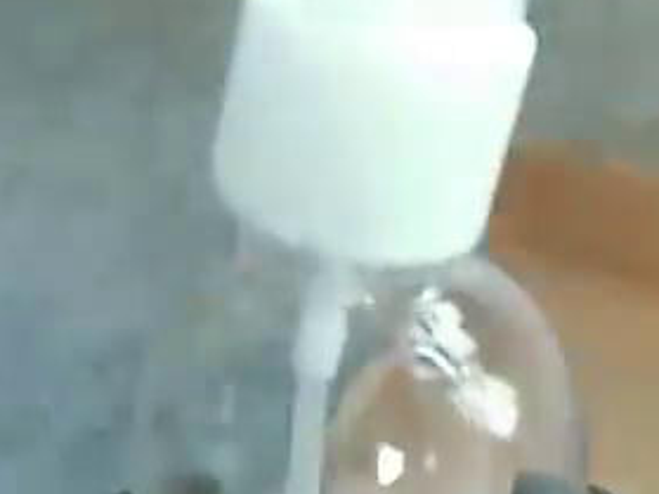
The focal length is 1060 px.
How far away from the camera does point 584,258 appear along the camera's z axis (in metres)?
0.33

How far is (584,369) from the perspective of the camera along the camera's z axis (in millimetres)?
303

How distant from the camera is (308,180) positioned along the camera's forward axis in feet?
0.28

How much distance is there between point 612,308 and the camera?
1.035 feet

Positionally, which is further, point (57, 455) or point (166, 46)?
point (166, 46)

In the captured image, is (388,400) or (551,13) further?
(551,13)

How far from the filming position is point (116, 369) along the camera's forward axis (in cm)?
32.1

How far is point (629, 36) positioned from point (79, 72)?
0.690 ft

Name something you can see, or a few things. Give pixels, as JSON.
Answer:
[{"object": "clear bottle", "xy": [400, 410]}]

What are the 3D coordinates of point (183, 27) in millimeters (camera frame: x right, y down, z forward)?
(-58, -87, 431)

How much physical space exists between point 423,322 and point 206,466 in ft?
0.09

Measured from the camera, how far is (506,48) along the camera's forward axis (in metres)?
0.08

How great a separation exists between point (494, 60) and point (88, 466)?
0.24 metres

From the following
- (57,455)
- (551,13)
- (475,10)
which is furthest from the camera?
(551,13)

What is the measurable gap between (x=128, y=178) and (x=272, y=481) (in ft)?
0.95

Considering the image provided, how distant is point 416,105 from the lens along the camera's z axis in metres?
0.08

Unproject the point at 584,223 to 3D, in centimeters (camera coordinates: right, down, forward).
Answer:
(7.8, -0.7, 32.1)

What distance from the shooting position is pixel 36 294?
1.131ft
